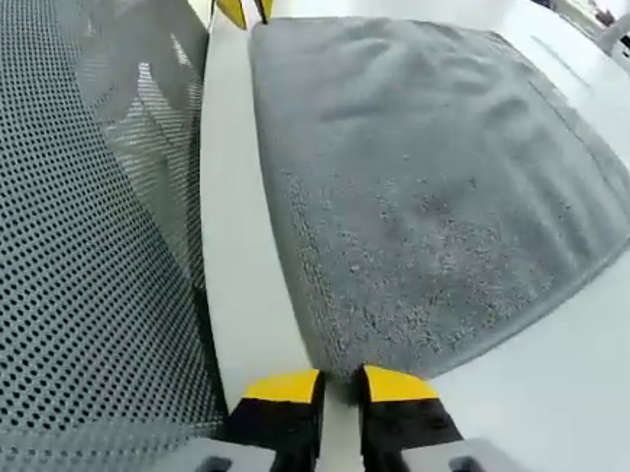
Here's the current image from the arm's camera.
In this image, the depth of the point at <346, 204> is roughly 16 cm.
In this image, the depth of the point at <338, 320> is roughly 13 cm.
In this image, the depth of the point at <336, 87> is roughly 22 cm.
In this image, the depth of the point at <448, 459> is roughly 5 cm.
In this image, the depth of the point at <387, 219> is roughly 16 cm.
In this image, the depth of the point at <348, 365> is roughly 13 cm.
